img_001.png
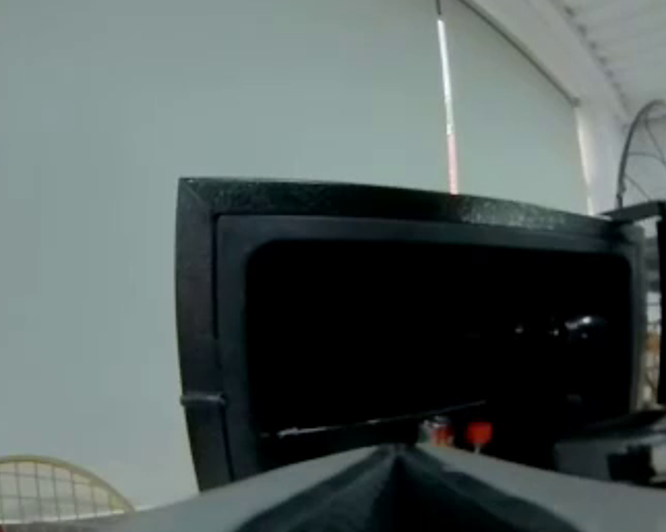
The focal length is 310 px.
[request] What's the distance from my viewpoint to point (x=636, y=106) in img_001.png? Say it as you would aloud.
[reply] Two hundred thirty-eight centimetres.
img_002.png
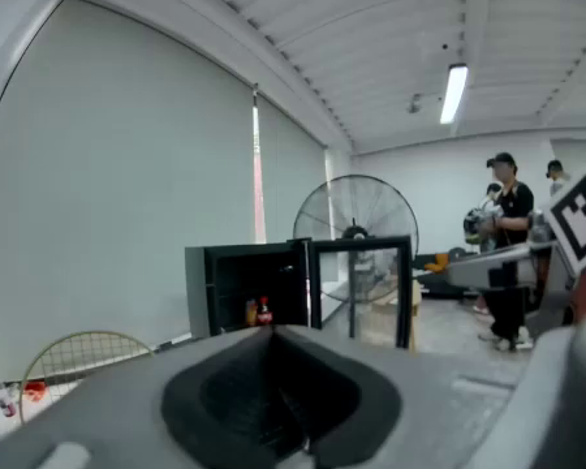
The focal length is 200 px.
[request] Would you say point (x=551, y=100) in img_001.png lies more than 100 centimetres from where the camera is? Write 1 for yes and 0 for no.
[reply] 1
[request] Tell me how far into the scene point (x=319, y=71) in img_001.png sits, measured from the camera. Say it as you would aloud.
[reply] Ninety-three centimetres.
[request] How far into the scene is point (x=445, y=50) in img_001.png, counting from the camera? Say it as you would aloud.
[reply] One hundred twenty-seven centimetres.
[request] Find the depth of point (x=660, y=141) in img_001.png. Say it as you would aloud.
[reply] Two hundred eleven centimetres.
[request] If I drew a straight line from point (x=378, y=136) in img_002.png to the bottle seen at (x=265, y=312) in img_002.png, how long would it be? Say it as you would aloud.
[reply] Four hundred twenty-two centimetres.
